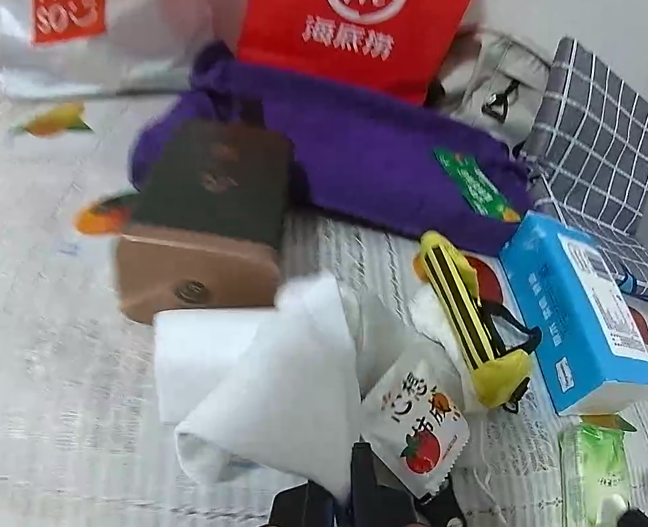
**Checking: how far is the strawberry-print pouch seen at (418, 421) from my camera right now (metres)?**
0.166 metres

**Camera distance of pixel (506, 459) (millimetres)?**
208 millimetres

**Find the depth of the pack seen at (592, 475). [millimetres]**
191 millimetres

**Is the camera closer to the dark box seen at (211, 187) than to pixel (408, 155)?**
yes

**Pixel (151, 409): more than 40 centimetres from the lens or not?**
no

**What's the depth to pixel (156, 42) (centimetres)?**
34.1 centimetres

